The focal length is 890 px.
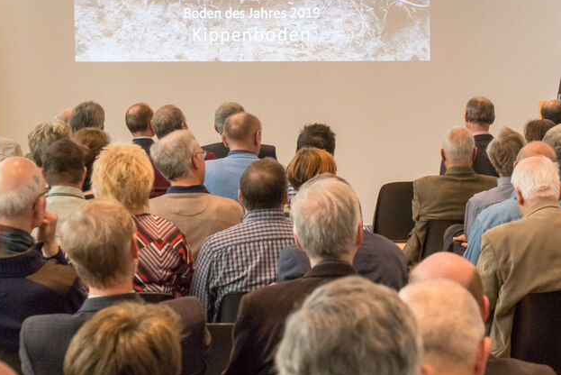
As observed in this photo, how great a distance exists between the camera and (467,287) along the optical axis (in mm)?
2272

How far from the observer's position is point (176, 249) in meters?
3.44

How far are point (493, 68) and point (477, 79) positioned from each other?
0.19 m

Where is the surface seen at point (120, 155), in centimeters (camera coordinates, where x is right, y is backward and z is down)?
(-63, -354, -13)

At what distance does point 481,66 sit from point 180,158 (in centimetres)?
546

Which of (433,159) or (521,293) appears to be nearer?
(521,293)

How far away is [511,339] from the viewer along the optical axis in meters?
3.37

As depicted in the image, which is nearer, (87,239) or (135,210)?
(87,239)

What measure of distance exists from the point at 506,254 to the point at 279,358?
7.02ft

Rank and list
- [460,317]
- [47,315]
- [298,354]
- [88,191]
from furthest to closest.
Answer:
[88,191] > [47,315] > [460,317] > [298,354]

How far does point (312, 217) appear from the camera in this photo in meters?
2.64

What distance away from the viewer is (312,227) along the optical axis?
104 inches

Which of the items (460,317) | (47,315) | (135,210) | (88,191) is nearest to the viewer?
(460,317)

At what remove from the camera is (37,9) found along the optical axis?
8.40 meters

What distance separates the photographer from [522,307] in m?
3.33

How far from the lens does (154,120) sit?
5.80m

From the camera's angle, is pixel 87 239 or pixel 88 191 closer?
pixel 87 239

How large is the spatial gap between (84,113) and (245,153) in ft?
4.57

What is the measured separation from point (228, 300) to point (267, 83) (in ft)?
18.7

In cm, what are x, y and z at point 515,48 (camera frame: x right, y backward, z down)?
(234, -871, -139)

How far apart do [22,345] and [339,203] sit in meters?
0.96

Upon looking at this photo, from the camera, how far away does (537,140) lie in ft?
17.7

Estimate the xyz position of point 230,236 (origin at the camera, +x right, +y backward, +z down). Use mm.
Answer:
(-182, -3314, 181)
